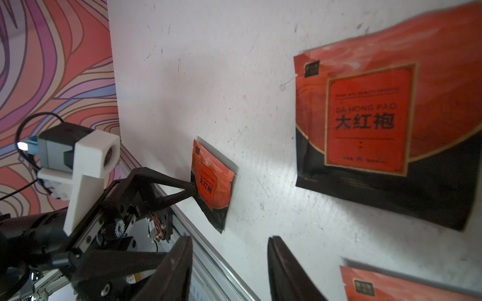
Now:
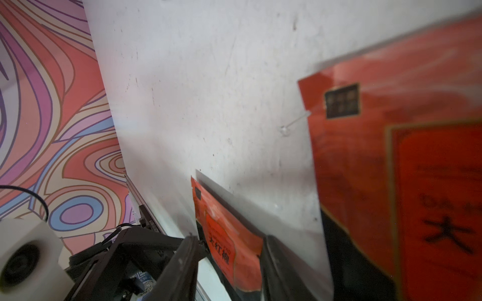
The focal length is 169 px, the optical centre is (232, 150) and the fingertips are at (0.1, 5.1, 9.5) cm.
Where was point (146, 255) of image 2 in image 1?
[152, 187]
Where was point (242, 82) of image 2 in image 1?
[260, 58]
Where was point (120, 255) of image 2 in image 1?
[134, 183]
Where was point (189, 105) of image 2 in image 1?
[215, 72]
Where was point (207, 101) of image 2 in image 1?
[232, 70]
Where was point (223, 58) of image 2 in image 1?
[250, 42]
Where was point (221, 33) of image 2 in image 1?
[251, 26]
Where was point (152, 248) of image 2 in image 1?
[158, 182]
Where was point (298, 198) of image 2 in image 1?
[284, 127]
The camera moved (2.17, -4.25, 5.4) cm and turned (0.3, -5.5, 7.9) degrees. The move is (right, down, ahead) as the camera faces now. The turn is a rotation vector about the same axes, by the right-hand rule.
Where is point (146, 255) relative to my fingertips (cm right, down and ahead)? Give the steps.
Match in image 1: (152, 187)
Lens distortion: small
With the camera's turn undone = (152, 187) rotated by (-0.3, 5.5, -7.9) degrees = (177, 196)
Disparity in y = 196 - 255 = -59 px
Pixels from centre = 196 - 150 = 46 px
Depth = (focal length × move down - pixels from centre × move ahead) / disparity = (169 × (-4.25) - 46 × 5.4) / (-59) = (-718.25 - 248.4) / (-59) = -966.65 / (-59) = 16.4 cm
Right of the camera ≈ -8.4 cm
Down from the camera ≈ 9.5 cm
From the fingertips = (right, down, depth) - fingertips = (-8.4, 9.5, 16.4) - (0.1, 5.1, 9.5) = (-8.5, 4.4, 6.9) cm
Between the fingers? no
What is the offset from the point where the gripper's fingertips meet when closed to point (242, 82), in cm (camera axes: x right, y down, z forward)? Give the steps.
Match in image 1: (260, 58)
Lens distortion: small, but non-square pixels can throw off triangulation
Depth ≈ 8.3 cm
Right of the camera ≈ 0.5 cm
Down from the camera ≈ -3.1 cm
From the fingertips = (right, down, depth) - fingertips = (0.5, -3.1, 8.3) - (0.1, 5.1, 9.5) = (0.4, -8.2, -1.2) cm
Between the fingers? no
